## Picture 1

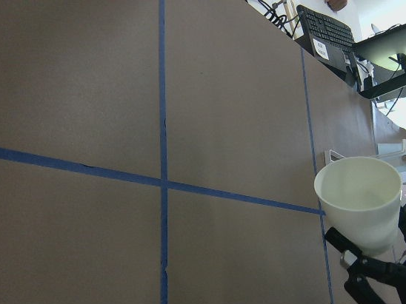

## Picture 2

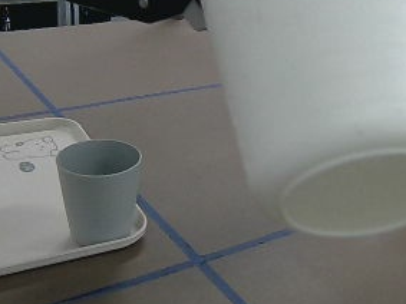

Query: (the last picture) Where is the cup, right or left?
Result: left
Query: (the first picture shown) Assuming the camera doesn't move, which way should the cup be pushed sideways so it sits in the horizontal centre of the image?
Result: left
